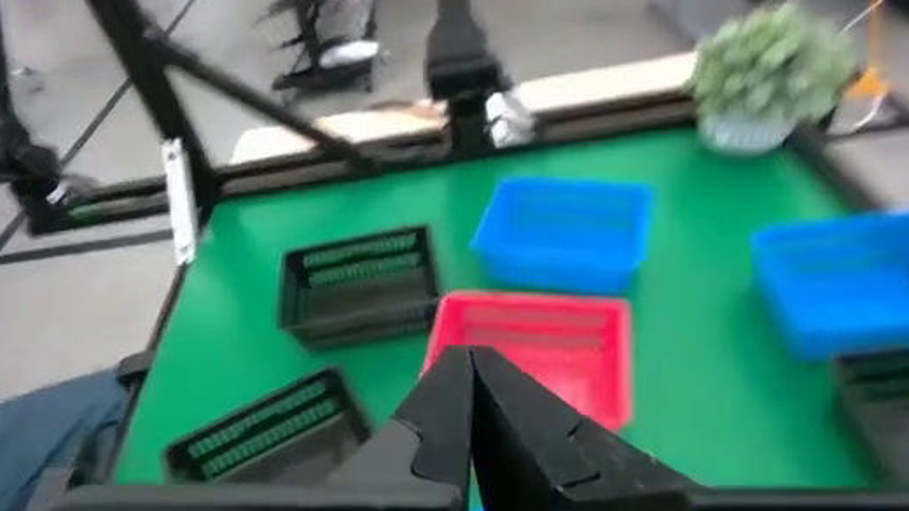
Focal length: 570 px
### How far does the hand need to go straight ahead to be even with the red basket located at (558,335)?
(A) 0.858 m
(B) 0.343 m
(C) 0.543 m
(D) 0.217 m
B

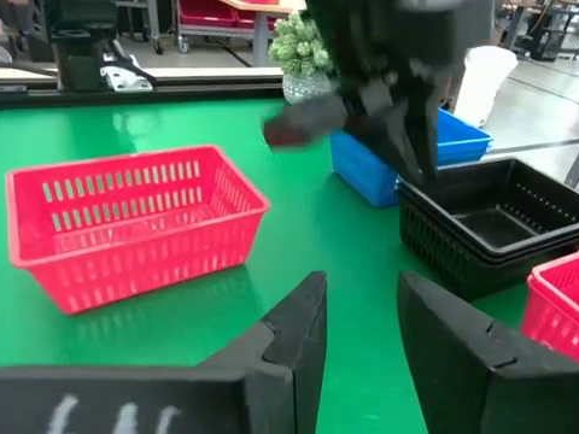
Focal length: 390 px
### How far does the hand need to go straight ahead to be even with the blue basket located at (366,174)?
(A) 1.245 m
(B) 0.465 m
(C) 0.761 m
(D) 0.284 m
D

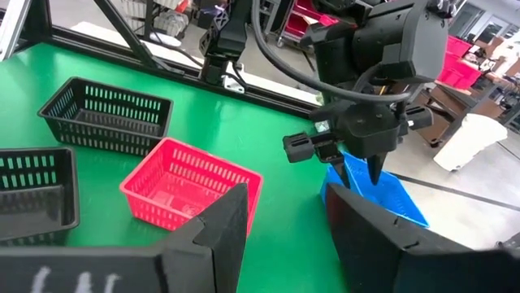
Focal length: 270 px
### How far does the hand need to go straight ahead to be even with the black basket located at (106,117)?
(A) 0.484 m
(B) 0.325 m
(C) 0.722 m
B

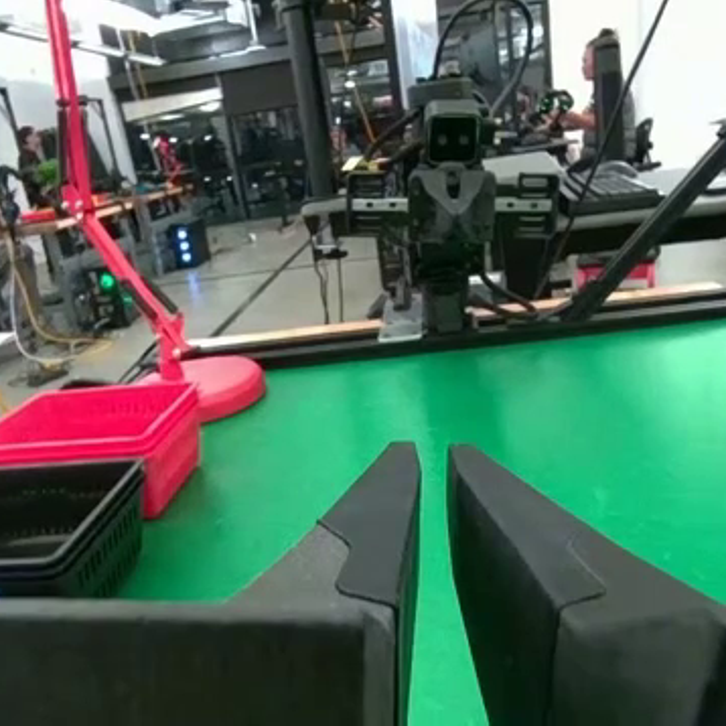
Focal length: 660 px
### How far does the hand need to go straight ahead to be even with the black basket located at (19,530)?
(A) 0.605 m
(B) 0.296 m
B

